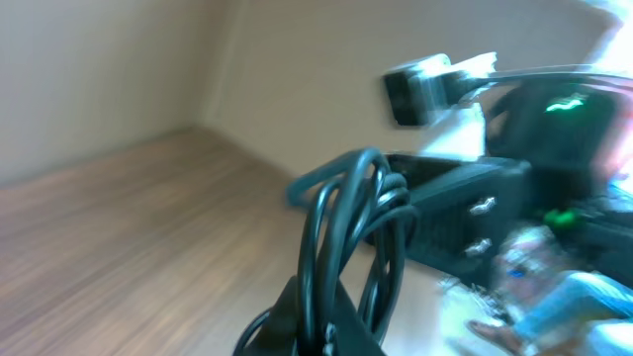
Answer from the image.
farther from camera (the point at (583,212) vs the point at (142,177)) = the point at (142,177)
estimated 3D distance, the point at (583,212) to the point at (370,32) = 26 inches
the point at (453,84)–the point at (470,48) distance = 24 inches
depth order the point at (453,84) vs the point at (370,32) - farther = the point at (370,32)
